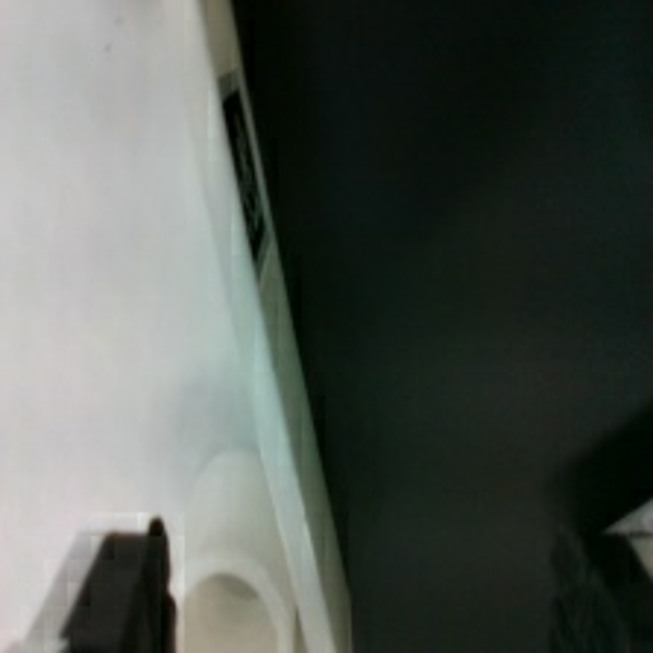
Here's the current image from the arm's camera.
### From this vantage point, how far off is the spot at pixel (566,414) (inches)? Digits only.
5.3

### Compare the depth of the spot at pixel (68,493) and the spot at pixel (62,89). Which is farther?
spot at pixel (68,493)

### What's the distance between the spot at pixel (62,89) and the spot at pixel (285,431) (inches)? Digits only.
2.8

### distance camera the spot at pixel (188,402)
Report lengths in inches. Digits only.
5.1

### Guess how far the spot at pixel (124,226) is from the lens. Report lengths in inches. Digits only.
4.7

